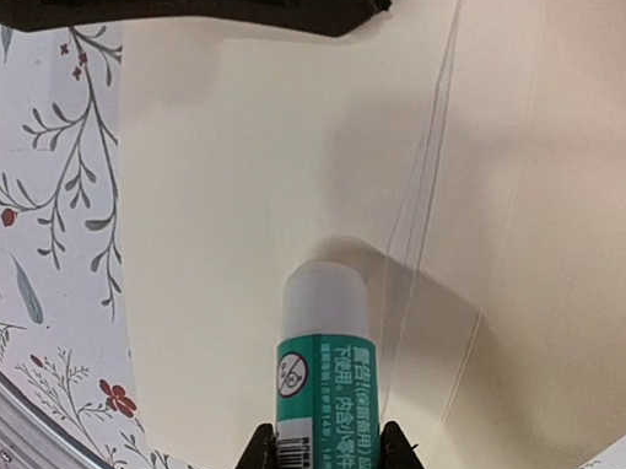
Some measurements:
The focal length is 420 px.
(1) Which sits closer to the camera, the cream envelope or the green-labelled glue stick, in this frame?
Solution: green-labelled glue stick
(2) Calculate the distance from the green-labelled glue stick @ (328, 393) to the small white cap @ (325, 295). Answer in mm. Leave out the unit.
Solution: 23
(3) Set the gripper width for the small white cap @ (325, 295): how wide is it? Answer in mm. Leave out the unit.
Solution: 20
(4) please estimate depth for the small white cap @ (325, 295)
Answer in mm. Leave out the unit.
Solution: 93
